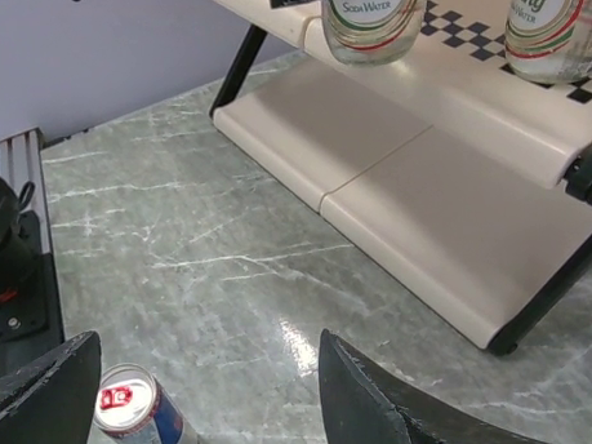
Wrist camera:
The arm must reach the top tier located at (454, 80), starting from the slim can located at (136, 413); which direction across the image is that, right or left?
right
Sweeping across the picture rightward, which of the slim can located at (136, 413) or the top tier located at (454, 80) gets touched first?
the slim can
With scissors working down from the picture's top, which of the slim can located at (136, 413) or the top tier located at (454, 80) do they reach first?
the top tier
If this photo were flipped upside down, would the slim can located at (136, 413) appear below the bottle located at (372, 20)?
no
